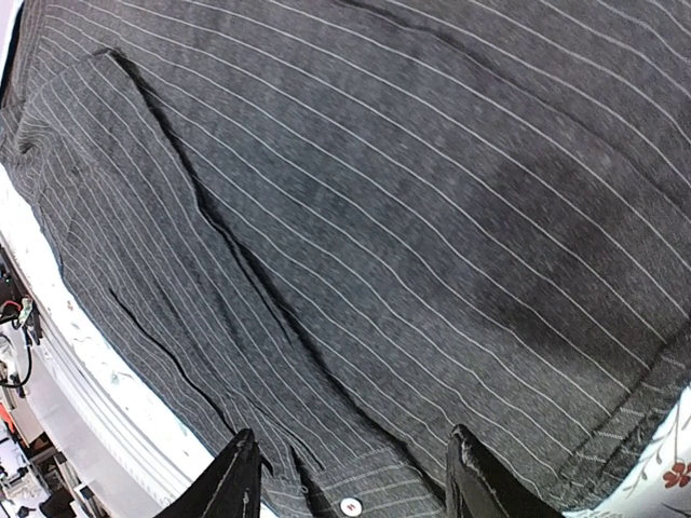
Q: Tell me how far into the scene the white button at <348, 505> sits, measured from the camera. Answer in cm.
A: That's 16.8 cm.
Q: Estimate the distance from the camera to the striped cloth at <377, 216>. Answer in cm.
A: It's roughly 13.0 cm from the lens.
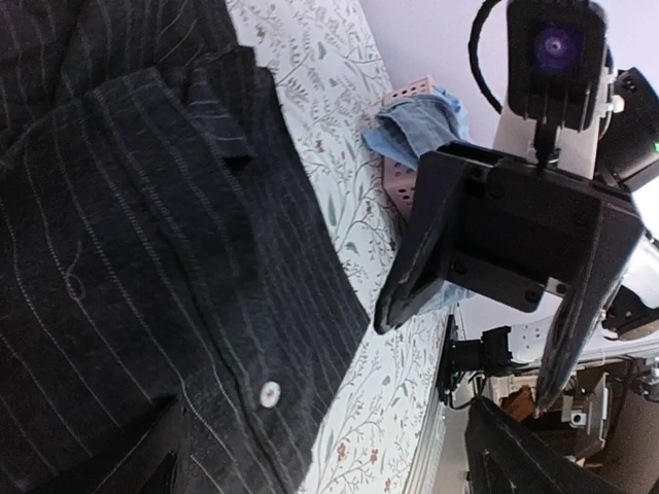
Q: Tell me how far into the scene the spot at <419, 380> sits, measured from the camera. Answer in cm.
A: That's 46.3 cm.
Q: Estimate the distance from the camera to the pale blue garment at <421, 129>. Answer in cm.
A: It's roughly 35.8 cm from the lens.
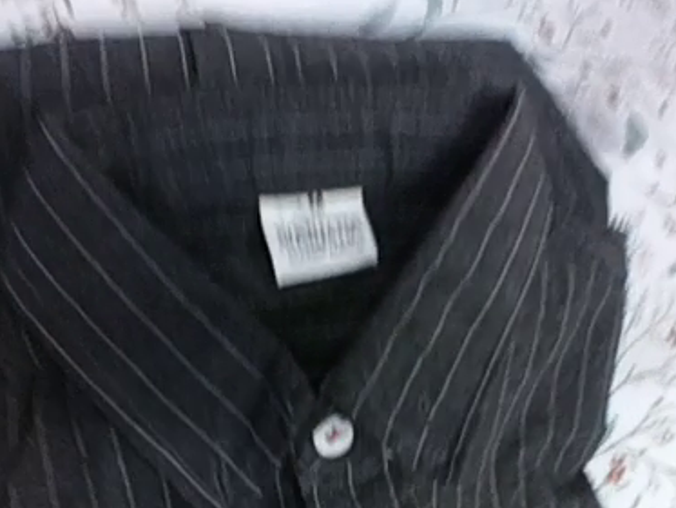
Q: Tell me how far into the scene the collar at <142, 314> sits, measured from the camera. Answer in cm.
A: That's 15.3 cm.
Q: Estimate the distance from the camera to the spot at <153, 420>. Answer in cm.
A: It's roughly 15.6 cm from the lens.
